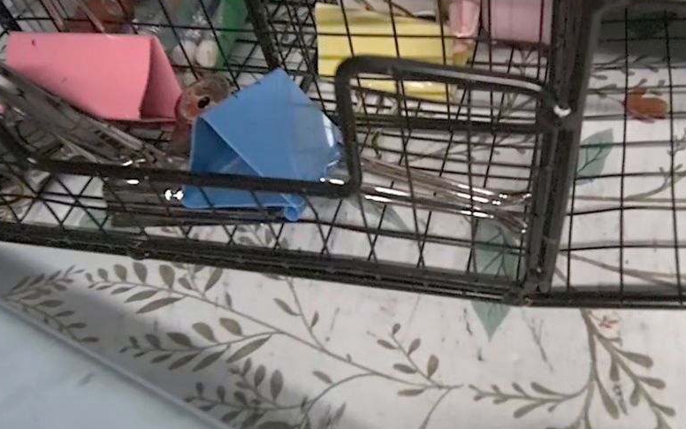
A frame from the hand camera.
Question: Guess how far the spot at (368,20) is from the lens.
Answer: 8.1 inches.

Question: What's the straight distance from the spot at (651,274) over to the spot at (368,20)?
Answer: 4.7 inches.

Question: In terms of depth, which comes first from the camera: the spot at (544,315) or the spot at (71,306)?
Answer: The spot at (544,315).

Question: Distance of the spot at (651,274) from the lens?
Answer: 6.2 inches.

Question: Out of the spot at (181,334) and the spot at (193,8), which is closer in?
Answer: The spot at (181,334).

